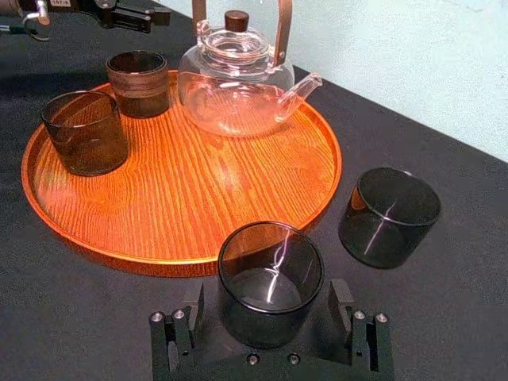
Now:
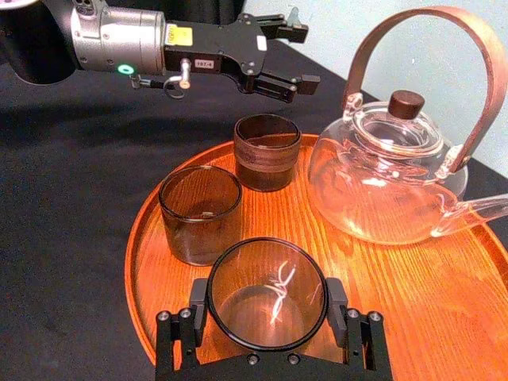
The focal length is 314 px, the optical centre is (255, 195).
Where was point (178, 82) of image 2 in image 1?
[37, 18]
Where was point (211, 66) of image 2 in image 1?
[68, 4]
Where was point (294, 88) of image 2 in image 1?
[149, 18]
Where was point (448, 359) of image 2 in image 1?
[290, 194]
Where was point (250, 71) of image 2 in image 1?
[105, 5]
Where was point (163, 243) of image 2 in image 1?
[59, 166]
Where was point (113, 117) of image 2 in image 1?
out of view
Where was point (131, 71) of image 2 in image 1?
out of view
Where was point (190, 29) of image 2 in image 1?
out of view
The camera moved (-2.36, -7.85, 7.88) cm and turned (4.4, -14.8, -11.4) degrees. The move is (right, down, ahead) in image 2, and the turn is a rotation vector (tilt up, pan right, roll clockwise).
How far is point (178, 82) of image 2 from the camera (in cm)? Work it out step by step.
Match in image 1: (37, 18)
Lens distortion: small
With the camera's turn undone = (37, 18) rotated by (-4.4, 14.8, 11.4) degrees = (176, 40)
Shift in y = 40 - 82 = -42 px
Pixels from centre = 40 - 195 = -155 px
Depth = (focal length * move down - pixels from centre * move ahead) / shift = (314 * (-7.85) - (-155) * 7.88) / (-42) = (-2464.9 - (-1221.4)) / (-42) = -1243.5 / (-42) = 29.6 cm
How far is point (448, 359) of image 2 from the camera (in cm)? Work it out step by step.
Match in image 1: (290, 194)
Lens distortion: small
With the camera's turn undone = (290, 194) rotated by (-4.4, 14.8, 11.4) degrees = (373, 235)
Shift in y = 235 - 359 = -124 px
Pixels from centre = 235 - 195 = 40 px
Depth = (focal length * move down - pixels from centre * move ahead) / shift = (314 * (-7.85) - 40 * 7.88) / (-124) = (-2464.9 - 315.2) / (-124) = -2780.1 / (-124) = 22.4 cm
